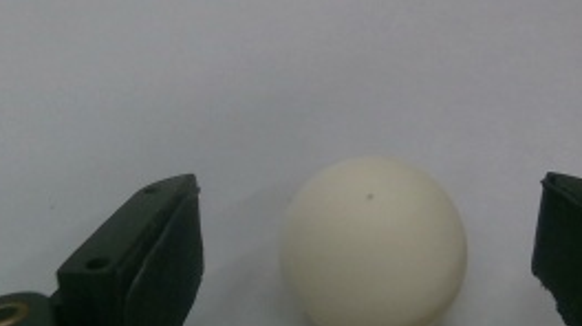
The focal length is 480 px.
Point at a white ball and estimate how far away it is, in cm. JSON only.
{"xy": [373, 247], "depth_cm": 8.4}
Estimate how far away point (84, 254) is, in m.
0.067
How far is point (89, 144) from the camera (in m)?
0.133
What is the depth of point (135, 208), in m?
0.080
